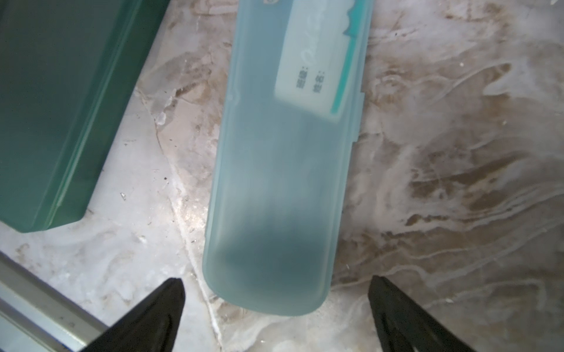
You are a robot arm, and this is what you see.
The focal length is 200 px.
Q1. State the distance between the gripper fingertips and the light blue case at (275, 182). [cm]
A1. The light blue case is 5.0 cm away.

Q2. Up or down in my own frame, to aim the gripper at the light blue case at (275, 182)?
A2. It's up.

